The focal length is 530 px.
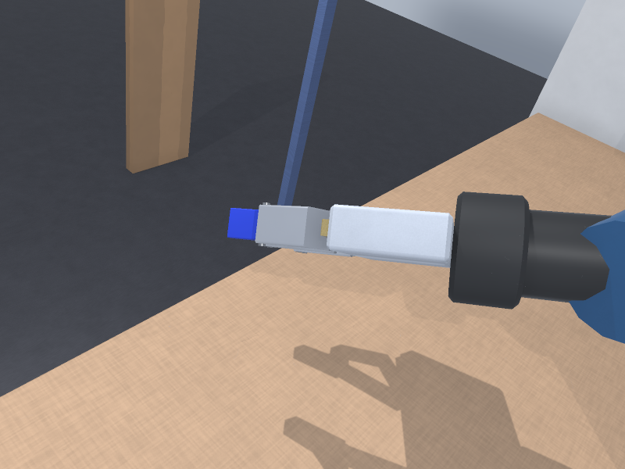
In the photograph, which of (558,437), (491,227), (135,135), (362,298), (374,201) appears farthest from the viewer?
(135,135)

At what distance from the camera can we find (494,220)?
0.980 ft

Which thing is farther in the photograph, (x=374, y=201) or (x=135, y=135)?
(x=135, y=135)

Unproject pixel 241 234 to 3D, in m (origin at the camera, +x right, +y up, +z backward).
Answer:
(-0.045, 0.000, -0.335)

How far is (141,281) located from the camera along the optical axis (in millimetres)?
1651

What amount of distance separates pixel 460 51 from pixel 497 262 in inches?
178.19

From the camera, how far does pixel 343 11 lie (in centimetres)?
465.1

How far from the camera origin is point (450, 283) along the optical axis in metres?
0.31

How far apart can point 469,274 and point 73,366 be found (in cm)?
26.8

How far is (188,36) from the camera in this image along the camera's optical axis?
6.338ft

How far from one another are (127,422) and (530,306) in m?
0.38

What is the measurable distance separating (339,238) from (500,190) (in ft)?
1.59

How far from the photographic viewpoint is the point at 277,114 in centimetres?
277.3

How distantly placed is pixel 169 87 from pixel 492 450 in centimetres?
188.0

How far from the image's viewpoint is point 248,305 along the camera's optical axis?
1.453 feet

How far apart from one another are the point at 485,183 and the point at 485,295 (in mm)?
431

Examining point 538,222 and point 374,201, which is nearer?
point 538,222

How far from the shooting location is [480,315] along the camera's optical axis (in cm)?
49.4

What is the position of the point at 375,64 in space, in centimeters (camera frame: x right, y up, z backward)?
(43.8, 118.4, -371.6)

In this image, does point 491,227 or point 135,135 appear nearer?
point 491,227

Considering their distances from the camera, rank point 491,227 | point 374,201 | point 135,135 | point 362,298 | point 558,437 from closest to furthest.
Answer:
point 491,227 < point 558,437 < point 362,298 < point 374,201 < point 135,135

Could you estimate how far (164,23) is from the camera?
71.89 inches

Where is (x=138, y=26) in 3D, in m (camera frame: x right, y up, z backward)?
(-0.574, 0.685, -1.760)
